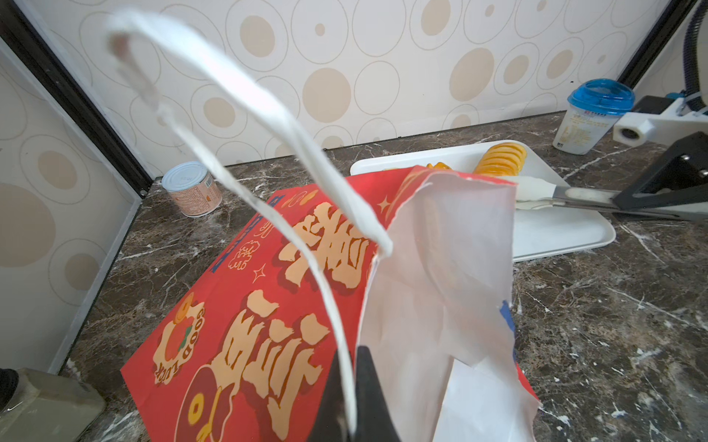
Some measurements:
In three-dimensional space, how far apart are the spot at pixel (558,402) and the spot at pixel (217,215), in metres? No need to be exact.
about 0.54 m
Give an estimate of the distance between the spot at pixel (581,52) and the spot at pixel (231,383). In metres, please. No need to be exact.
about 0.87 m
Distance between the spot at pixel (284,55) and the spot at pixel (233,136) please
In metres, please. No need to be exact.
about 0.19 m
